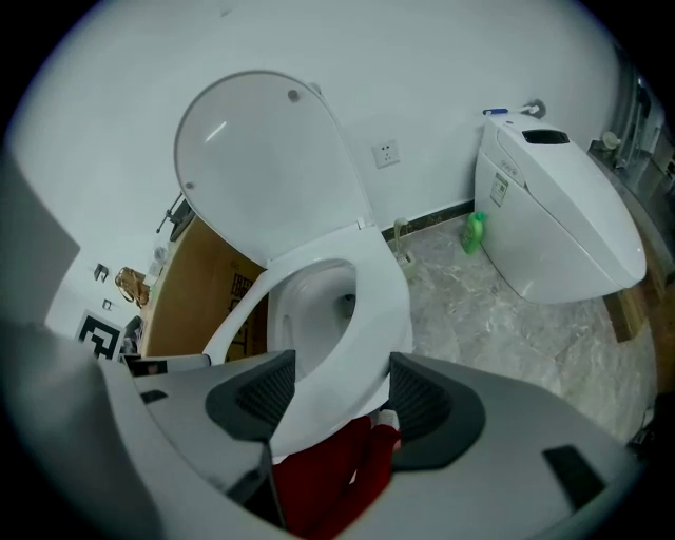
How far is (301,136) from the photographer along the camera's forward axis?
216mm

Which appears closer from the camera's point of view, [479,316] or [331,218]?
[331,218]

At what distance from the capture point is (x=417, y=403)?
6.0 cm

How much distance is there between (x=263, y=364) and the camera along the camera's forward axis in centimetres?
6.9

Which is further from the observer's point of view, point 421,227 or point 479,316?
point 421,227

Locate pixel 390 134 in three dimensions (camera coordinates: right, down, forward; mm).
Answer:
(160, -435, 396)

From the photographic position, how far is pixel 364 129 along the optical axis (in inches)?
14.97

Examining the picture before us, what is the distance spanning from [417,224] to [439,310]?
431mm

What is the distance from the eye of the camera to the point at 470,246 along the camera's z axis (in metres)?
0.579

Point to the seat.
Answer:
(379, 306)

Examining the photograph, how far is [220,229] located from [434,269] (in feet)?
2.616

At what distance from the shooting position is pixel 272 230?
14.46 inches

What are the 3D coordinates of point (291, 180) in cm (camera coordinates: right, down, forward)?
(-9.4, -17.9, 27.8)

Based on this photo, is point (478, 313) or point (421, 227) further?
point (421, 227)

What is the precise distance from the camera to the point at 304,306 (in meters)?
0.489

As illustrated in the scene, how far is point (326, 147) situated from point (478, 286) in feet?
2.417

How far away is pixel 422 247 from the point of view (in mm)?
729

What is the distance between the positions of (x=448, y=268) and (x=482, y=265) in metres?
0.161
